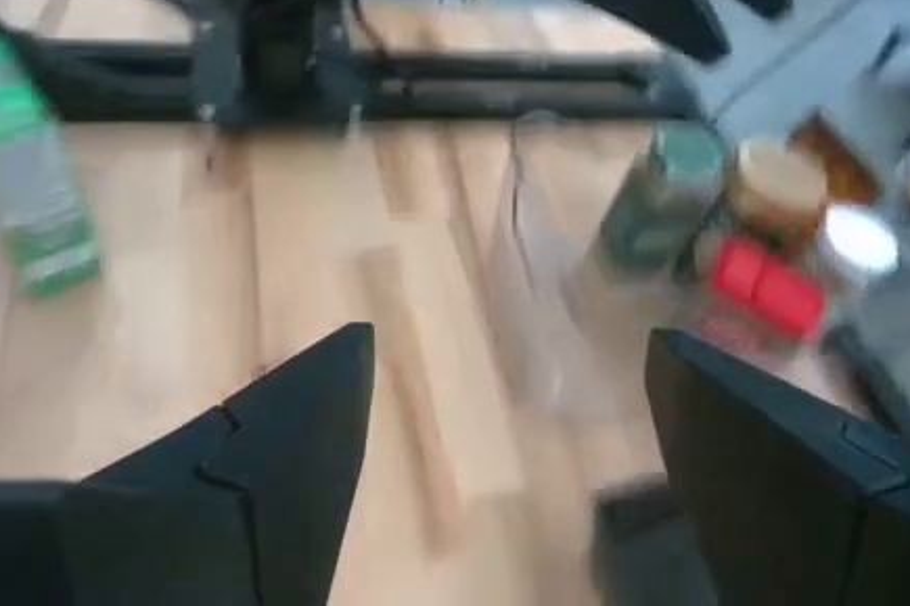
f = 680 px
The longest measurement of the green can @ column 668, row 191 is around 11.3 centimetres.
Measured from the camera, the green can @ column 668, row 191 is 42.1 centimetres away.
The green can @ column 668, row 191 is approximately 5.7 centimetres in width.
